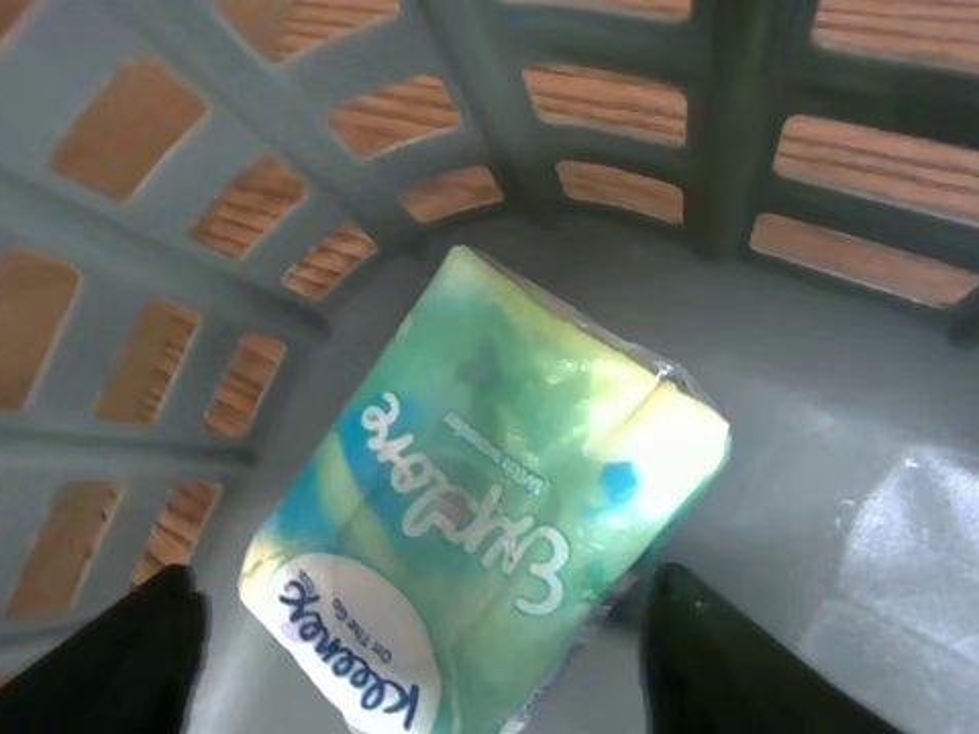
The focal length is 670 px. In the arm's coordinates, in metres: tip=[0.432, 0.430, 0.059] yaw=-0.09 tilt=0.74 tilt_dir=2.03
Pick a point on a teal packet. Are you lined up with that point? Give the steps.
Teal packet: at (523, 447)
Where the gripper would land if lowered straight down: (420, 591)
Offset right in the image: about 0.017 m
Offset up in the image: about 0.023 m
Image right, in the arm's axes = (cos(yaw), sin(yaw)) = (cos(-0.09), sin(-0.09)) = (0.996, -0.090)
Image up, in the arm's axes = (-sin(yaw), cos(yaw)) = (0.090, 0.996)
Move = offset right * image right + offset up * image up = 0.017 * (0.996, -0.090) + 0.023 * (0.090, 0.996) = (0.019, 0.021) m
New position = tip + move = (0.432, 0.430) + (0.019, 0.021) = (0.451, 0.451) m
Distance to move = sqrt(0.019^2 + 0.021^2) = 0.028 m
Lined up (within 0.02 m)? 0.028 >= 0.02, so no
